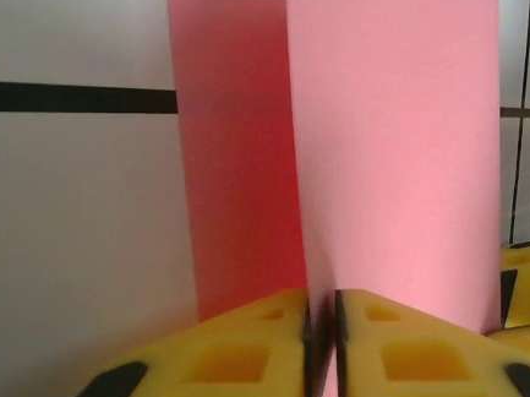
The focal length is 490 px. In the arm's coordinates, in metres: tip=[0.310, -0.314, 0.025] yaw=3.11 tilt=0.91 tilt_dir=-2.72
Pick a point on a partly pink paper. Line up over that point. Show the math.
Partly pink paper: at (393, 66)
Spot straight below the gripper: (279, 291)
Error right in the image ≈ 0.019 m
Error up in the image ≈ 0.047 m
Image right, in the arm's axes = (cos(yaw), sin(yaw)) = (cos(3.11), sin(3.11)) = (-1.000, 0.032)
Image up, in the arm's axes = (-sin(yaw), cos(yaw)) = (-0.032, -1.000)
Move = error right × image right + error up × image up = 0.019 × (-1.000, 0.032) + 0.047 × (-0.032, -1.000) = (-0.021, -0.046) m
Target = tip + move = (0.310, -0.314) + (-0.021, -0.046) = (0.289, -0.360) m
Distance to move = √((-0.021)² + (-0.046)²) = 0.051 m
Lined up before moving (within 0.02 m)? 0.051 ≥ 0.02, so no
